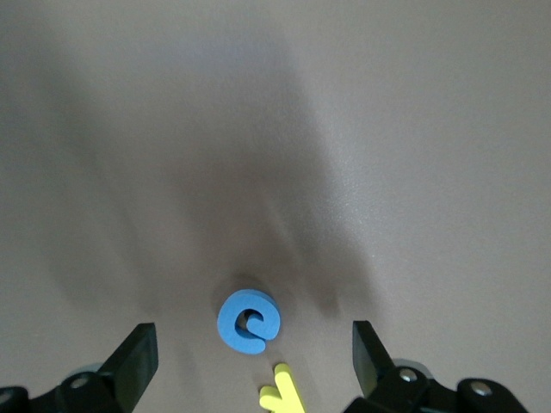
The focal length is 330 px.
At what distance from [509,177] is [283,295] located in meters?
0.133

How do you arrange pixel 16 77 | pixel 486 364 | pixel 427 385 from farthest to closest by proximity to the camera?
1. pixel 486 364
2. pixel 16 77
3. pixel 427 385

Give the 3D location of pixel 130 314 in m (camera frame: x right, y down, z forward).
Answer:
(-0.079, 0.057, 0.177)

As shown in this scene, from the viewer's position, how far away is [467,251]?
17.6cm

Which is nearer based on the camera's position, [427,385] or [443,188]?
[427,385]

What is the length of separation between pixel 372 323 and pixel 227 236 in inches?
3.58

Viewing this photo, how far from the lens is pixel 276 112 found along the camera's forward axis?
0.166 m

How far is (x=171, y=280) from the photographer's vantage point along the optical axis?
0.576 feet

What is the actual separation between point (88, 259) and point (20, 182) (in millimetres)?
51

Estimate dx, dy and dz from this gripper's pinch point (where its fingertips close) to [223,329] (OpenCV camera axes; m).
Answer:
(-0.017, 0.003, 0.008)

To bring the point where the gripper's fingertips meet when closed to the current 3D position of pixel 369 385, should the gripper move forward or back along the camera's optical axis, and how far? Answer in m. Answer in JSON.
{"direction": "back", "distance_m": 0.042}

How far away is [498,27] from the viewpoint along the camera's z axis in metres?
0.164

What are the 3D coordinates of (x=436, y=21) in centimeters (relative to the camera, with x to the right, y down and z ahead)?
(7.8, -9.2, 16.3)

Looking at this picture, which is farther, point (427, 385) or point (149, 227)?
point (149, 227)

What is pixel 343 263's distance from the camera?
176 mm

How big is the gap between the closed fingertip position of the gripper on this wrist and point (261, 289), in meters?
0.021

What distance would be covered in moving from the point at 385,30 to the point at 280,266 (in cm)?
13.0

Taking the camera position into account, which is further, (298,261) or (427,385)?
(298,261)

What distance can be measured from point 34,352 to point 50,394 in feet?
0.330

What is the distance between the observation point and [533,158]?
0.171 metres

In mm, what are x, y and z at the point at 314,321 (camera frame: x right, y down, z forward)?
(20, 61, 179)

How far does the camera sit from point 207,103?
0.543 ft

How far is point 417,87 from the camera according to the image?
0.546 ft

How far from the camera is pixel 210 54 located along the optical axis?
0.163 metres

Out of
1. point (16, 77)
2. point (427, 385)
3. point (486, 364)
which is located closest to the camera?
point (427, 385)

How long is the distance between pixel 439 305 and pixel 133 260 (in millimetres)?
165

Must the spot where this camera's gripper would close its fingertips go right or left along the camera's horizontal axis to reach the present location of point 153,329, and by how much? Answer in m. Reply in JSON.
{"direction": "left", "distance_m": 0.044}
